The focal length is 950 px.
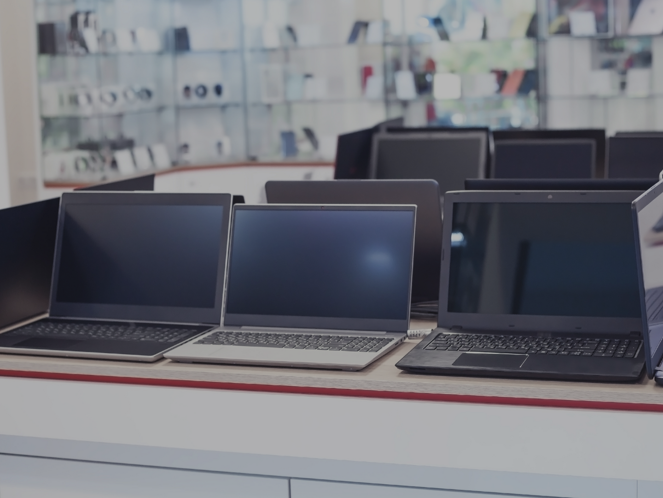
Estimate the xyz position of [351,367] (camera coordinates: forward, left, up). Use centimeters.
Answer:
(191, -4, -24)

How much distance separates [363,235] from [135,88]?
4607 millimetres

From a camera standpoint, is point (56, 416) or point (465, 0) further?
point (465, 0)

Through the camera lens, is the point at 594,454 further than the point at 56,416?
No

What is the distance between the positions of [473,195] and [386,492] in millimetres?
678

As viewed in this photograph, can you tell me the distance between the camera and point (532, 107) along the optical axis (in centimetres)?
632

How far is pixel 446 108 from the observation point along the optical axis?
6.53 metres

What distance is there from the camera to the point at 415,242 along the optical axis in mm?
2389

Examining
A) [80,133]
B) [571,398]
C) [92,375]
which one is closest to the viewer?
[571,398]

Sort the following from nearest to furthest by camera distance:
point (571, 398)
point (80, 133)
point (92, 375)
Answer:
1. point (571, 398)
2. point (92, 375)
3. point (80, 133)

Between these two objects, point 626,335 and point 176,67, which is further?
point 176,67

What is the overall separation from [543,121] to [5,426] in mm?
4830

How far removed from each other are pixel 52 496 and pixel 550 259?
4.35 ft

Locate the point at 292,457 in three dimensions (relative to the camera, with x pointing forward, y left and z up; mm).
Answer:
(2146, 89, -470)

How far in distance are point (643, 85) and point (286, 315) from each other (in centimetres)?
462

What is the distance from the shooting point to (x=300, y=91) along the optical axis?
22.5 ft

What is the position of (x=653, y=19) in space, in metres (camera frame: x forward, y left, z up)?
(6.04, -2.05, 1.46)

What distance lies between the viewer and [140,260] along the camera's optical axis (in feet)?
7.65

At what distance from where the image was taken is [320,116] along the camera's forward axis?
6858 mm

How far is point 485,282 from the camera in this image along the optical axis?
2077 mm

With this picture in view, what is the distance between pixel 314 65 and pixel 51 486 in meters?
4.93

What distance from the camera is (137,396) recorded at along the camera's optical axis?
6.68 ft

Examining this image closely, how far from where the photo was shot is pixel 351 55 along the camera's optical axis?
6737 millimetres
